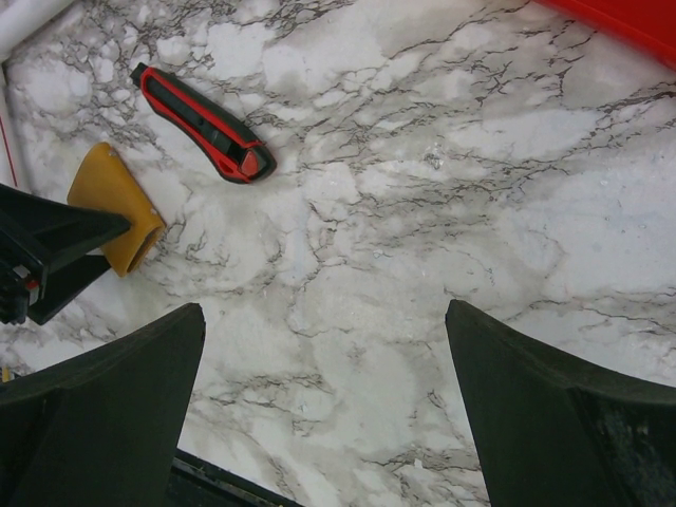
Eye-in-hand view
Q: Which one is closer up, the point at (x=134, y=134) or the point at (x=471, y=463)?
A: the point at (x=471, y=463)
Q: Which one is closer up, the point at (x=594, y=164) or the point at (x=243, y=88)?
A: the point at (x=594, y=164)
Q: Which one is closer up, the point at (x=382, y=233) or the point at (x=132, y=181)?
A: the point at (x=382, y=233)
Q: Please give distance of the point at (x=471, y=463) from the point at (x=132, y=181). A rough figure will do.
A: 36 cm
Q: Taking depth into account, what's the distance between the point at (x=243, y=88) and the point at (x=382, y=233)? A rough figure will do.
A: 16 cm
